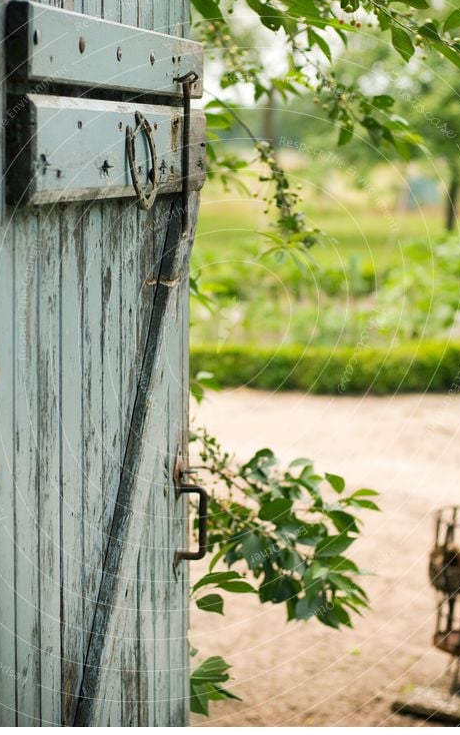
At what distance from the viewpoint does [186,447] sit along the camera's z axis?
7.93 ft

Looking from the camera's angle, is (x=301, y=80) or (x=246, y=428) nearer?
(x=301, y=80)

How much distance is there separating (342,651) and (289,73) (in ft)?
9.47

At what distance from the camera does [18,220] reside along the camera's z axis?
1.54 m

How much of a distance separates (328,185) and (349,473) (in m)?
15.0

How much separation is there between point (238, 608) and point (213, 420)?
3.41 m

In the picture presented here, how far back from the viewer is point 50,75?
1.55m

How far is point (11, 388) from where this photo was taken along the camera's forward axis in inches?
61.0

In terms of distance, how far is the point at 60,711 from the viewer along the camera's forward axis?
6.08ft

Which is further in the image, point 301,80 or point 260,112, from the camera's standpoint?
point 260,112

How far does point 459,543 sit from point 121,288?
367 centimetres

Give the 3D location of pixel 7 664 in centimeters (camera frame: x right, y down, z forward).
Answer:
(-36, 49, 161)

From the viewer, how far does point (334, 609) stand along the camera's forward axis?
262cm

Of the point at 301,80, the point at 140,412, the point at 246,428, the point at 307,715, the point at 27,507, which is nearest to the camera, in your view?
the point at 27,507

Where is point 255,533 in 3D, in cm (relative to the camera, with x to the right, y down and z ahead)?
(7, 46, 274)

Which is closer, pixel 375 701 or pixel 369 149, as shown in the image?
pixel 375 701

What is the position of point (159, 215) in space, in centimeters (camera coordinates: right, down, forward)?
(-15, -33, 213)

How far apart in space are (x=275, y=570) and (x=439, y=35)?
149 centimetres

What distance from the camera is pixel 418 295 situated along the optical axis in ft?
35.3

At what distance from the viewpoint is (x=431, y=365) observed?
9467mm

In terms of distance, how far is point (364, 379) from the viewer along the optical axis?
9.51 meters

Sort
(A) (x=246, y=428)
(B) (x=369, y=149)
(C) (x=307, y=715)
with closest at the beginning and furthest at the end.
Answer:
(C) (x=307, y=715), (A) (x=246, y=428), (B) (x=369, y=149)

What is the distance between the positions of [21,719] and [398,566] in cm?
416
